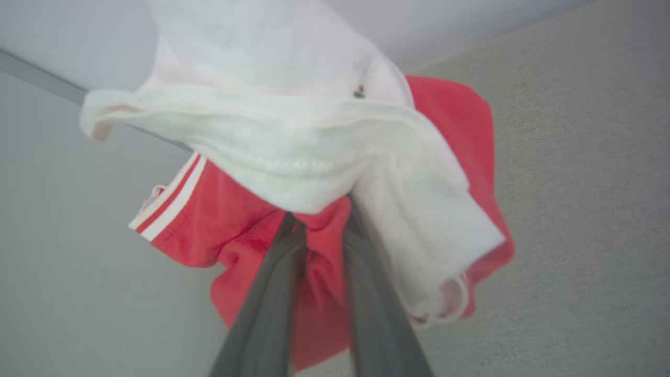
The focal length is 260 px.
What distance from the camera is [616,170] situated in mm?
254

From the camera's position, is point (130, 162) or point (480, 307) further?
point (130, 162)

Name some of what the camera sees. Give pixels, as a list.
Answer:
- garment (246, 235)

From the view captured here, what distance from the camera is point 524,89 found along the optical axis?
1.035 ft

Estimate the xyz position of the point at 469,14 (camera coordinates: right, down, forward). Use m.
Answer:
(0.242, -0.296, 0.447)

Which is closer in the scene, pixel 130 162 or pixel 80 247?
pixel 80 247

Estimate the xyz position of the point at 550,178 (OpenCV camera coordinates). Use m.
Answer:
(0.237, -0.001, 0.273)

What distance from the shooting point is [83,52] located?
1.229 ft

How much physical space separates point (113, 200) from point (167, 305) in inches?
8.05

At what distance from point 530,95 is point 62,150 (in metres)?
0.65

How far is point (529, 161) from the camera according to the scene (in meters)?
0.28

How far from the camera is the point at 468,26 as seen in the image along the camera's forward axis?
0.47 meters

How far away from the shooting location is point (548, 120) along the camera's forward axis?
292 mm

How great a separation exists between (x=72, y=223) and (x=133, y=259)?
10.6 centimetres

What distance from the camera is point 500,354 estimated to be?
24.7cm

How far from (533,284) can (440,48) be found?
1.470 ft

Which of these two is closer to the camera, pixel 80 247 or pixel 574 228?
pixel 574 228

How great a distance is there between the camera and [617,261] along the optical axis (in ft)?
0.77
